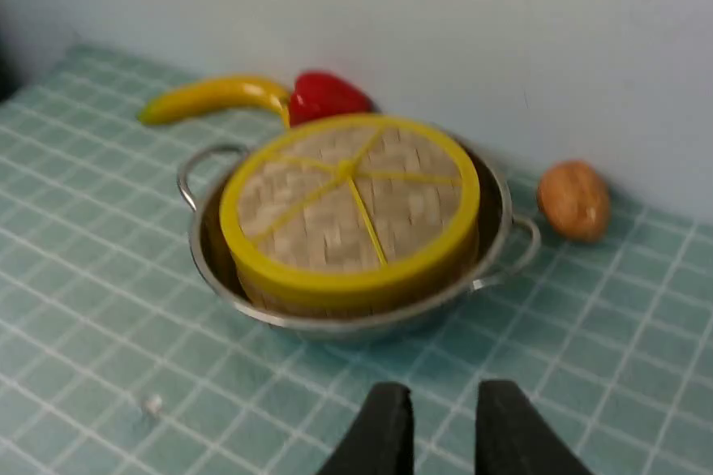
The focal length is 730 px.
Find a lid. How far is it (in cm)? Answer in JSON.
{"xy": [352, 200], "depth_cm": 61.2}
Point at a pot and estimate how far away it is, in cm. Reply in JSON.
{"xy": [366, 327], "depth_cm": 56.5}
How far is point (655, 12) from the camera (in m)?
0.593
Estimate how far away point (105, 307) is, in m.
0.676
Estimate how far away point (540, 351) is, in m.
0.609
